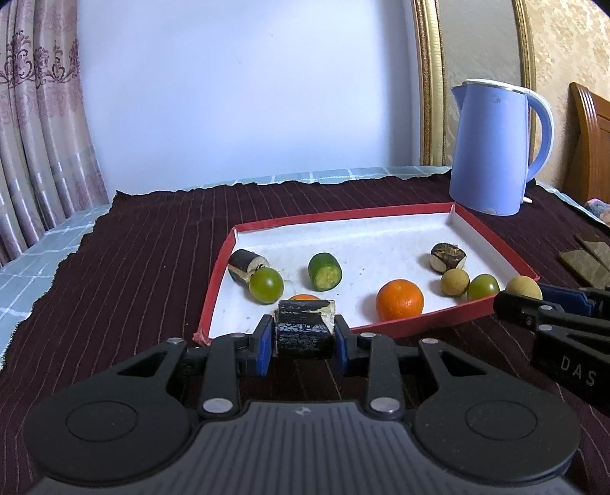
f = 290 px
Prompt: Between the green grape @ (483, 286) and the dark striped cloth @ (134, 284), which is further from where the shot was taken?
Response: dark striped cloth

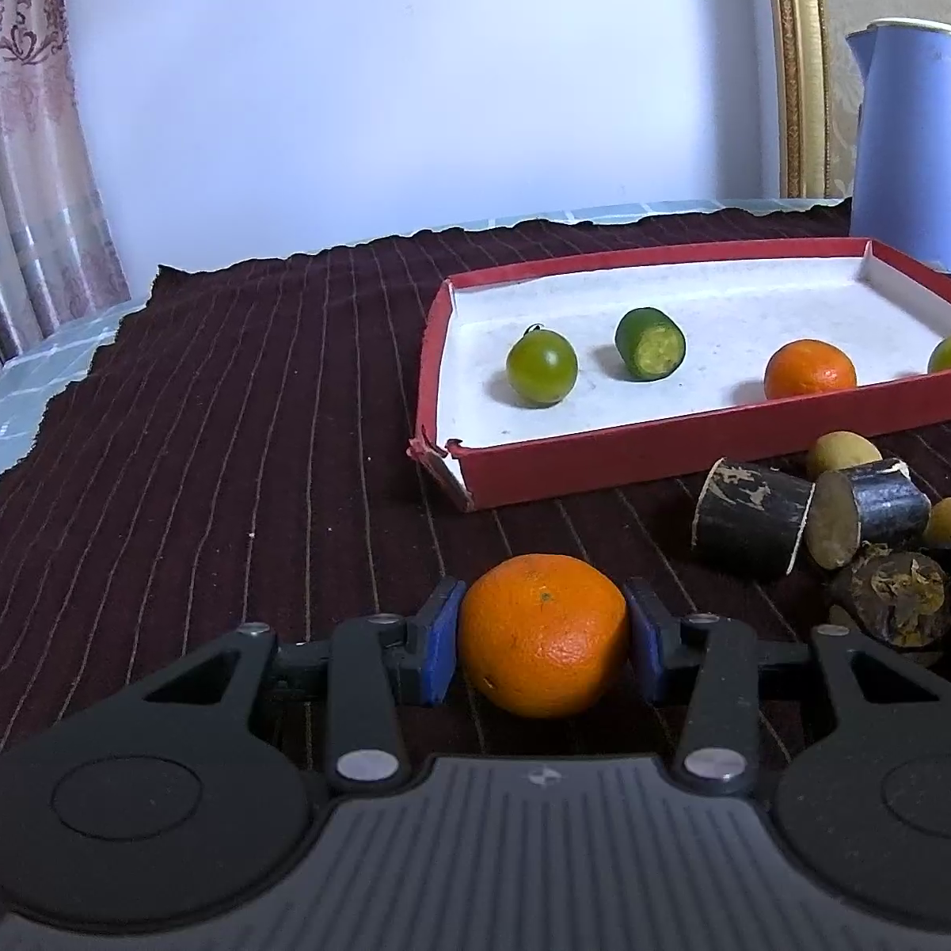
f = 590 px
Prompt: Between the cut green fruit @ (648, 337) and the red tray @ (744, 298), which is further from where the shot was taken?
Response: red tray

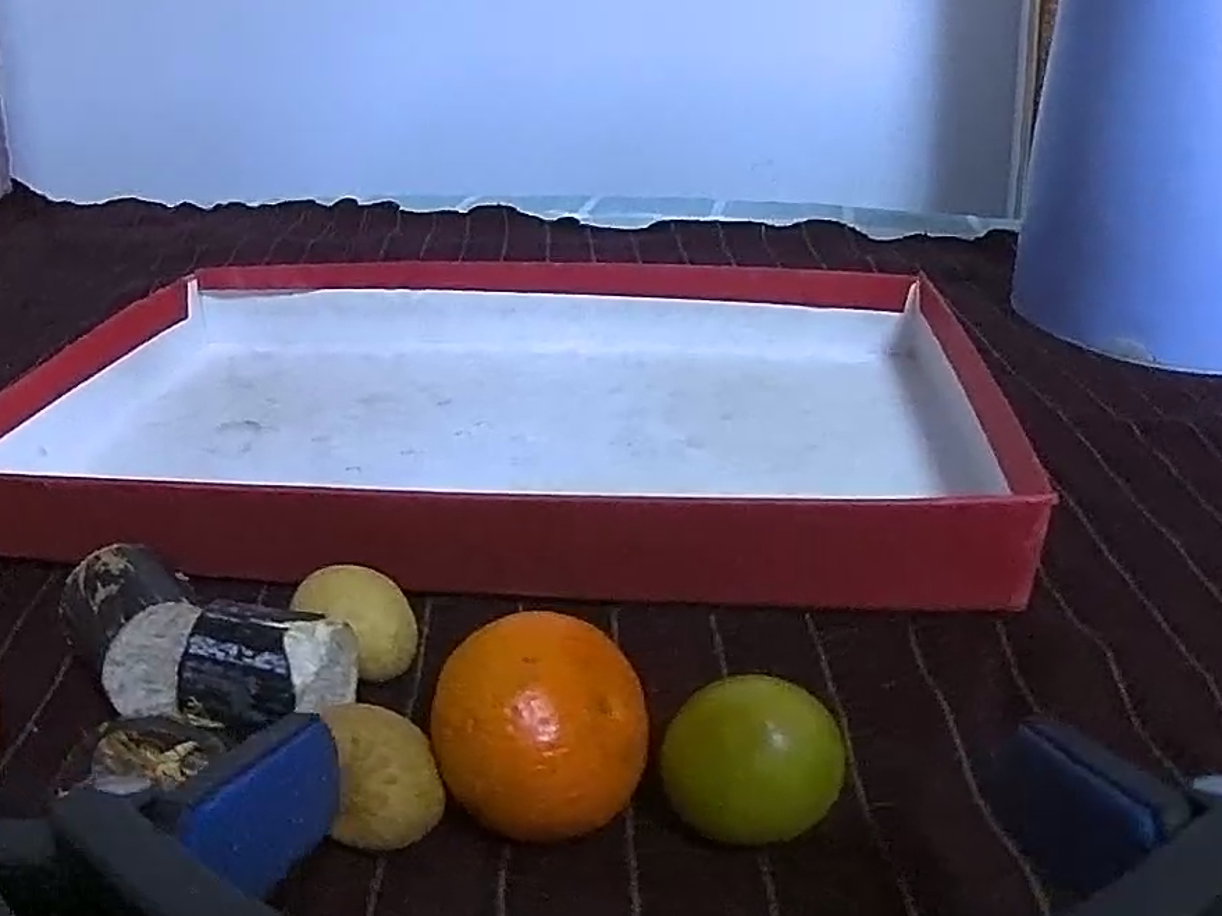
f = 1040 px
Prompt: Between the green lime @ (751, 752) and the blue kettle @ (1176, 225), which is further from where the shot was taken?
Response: blue kettle

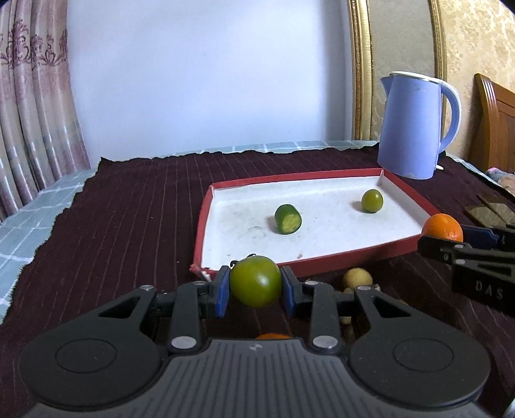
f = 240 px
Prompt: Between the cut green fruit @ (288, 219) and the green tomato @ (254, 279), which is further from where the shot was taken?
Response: cut green fruit

